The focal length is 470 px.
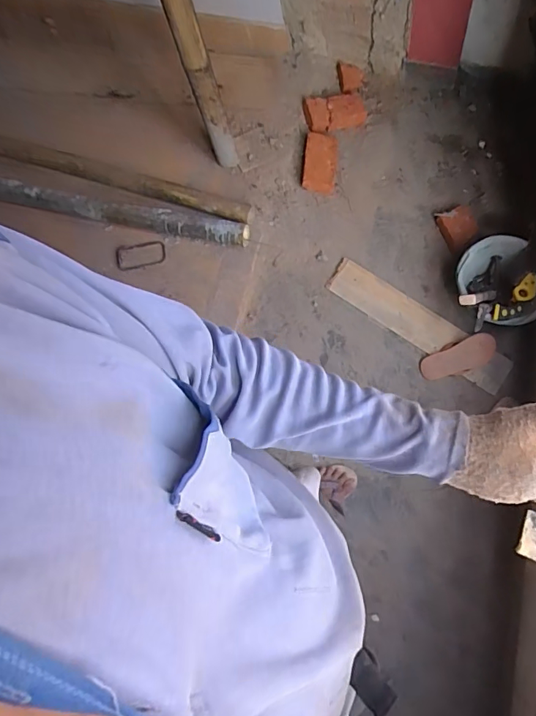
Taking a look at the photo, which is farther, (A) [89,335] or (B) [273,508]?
(B) [273,508]

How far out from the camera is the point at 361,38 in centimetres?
155.2

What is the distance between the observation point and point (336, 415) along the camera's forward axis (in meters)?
0.361

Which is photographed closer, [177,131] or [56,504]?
[56,504]

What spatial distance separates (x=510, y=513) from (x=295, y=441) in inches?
39.06

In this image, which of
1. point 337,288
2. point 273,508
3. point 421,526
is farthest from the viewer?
point 337,288

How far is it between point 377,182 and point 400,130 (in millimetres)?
227

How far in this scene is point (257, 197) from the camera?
1610 millimetres

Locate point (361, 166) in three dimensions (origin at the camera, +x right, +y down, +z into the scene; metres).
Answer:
(0.337, -0.663, 1.546)

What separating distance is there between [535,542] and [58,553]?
86.2 centimetres

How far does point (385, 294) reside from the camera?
4.690 ft

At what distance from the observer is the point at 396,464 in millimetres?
363

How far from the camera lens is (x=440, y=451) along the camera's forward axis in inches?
12.92

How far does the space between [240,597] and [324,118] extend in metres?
1.683

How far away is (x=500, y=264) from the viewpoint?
130.0 centimetres

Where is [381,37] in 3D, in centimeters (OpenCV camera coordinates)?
(40.0, -110.1, 151.4)

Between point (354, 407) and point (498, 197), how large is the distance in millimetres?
1386

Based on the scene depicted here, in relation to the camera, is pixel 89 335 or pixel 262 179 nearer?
pixel 89 335

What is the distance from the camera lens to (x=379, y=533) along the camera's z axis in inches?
49.26

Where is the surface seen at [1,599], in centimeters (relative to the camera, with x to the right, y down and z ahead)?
(-7.6, 7.2, 16.0)

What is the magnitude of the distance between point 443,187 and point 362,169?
0.288 metres

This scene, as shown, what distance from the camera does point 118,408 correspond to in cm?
22.9

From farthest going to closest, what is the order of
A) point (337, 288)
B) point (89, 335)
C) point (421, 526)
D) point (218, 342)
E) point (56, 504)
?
point (337, 288) → point (421, 526) → point (218, 342) → point (89, 335) → point (56, 504)
